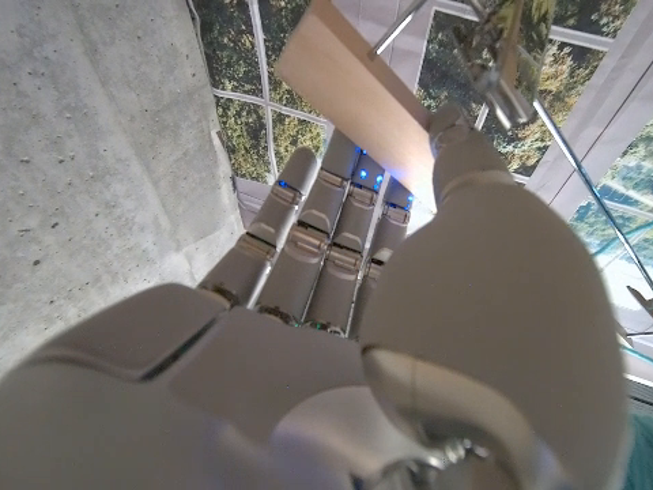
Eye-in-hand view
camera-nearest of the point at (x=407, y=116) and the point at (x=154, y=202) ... The point at (x=407, y=116)
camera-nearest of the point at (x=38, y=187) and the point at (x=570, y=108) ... The point at (x=570, y=108)
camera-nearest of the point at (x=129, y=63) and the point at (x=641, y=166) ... The point at (x=641, y=166)
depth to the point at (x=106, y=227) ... 60.0 centimetres
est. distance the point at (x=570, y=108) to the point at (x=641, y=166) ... 14.9 centimetres
